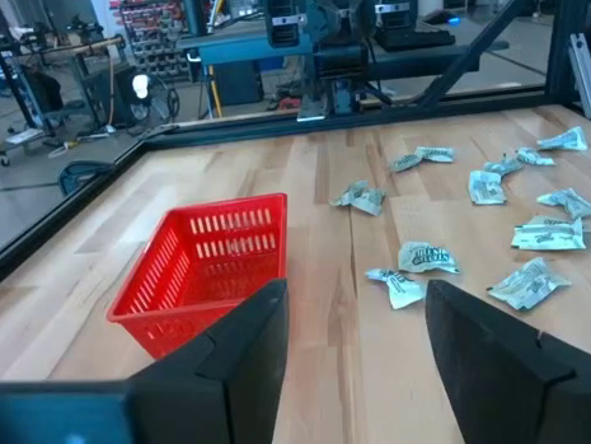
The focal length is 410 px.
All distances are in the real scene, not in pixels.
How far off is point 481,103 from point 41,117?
11.101 feet

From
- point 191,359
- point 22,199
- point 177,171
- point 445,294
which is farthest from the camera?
point 22,199

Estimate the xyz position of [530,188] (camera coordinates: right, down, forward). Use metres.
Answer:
(0.237, -0.033, 0.400)

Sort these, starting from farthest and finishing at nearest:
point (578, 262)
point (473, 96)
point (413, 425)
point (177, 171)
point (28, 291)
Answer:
1. point (473, 96)
2. point (177, 171)
3. point (28, 291)
4. point (578, 262)
5. point (413, 425)

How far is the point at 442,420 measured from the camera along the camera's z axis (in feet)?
0.675

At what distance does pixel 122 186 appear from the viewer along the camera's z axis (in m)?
0.530

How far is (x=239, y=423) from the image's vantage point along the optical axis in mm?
64

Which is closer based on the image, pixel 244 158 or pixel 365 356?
pixel 365 356

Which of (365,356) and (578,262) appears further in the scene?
(578,262)

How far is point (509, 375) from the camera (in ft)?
0.214

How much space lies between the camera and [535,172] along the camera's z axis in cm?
42.5

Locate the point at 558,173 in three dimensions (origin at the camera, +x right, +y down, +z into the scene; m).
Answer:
(0.281, -0.052, 0.421)

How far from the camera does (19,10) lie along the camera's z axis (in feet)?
10.026

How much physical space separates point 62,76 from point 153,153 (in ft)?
10.964

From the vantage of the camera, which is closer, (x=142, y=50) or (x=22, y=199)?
(x=22, y=199)

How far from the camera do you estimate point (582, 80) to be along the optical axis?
1.951ft

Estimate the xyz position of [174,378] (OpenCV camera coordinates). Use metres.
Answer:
(-0.017, 0.022, 0.059)

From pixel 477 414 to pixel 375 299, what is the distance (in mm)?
209

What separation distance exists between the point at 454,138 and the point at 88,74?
3.249 m

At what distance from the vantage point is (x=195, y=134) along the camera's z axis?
2.178 ft

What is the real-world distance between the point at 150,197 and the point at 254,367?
1.506 feet

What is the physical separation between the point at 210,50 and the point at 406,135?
726mm

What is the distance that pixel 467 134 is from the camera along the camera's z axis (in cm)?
54.5
